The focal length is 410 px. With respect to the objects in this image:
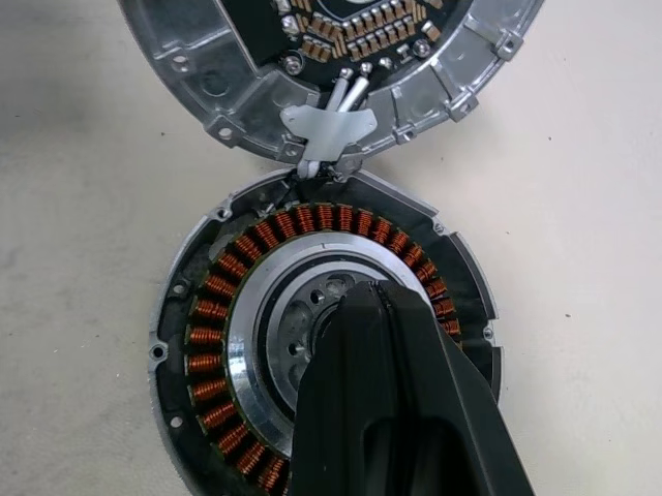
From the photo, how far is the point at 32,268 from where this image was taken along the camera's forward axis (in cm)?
9.9

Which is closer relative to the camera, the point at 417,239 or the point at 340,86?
the point at 340,86

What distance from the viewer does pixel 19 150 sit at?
0.104m

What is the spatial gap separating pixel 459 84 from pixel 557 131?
0.387ft

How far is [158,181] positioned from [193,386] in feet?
0.194

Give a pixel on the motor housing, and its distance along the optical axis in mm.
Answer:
[206, 340], 91 mm

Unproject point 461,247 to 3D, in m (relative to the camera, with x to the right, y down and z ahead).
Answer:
(0.039, 0.000, 0.118)

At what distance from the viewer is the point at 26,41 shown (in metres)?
0.111

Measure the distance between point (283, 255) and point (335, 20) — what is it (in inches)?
2.11

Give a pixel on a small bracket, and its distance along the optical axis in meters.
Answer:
(329,124), 0.095 meters

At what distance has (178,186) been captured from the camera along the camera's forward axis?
117 mm

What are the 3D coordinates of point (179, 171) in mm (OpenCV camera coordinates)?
(-43, -22, 118)

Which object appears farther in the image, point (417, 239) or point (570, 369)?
point (570, 369)

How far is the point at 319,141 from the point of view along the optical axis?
0.097 metres

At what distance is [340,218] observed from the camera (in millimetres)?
112

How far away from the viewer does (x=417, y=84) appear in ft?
0.323

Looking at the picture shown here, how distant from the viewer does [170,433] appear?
7.9 cm

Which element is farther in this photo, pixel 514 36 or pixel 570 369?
pixel 570 369

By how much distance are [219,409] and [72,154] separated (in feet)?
0.254
